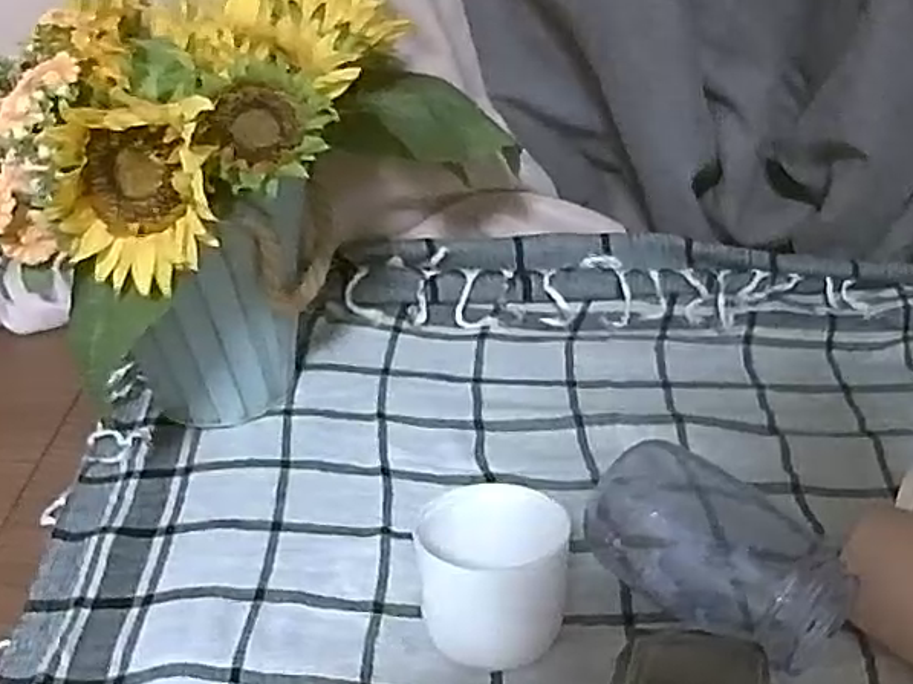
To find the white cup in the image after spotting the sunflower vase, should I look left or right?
right

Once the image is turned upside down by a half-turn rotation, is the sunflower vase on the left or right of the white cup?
right

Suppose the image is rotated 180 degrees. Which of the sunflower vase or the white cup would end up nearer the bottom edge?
the sunflower vase

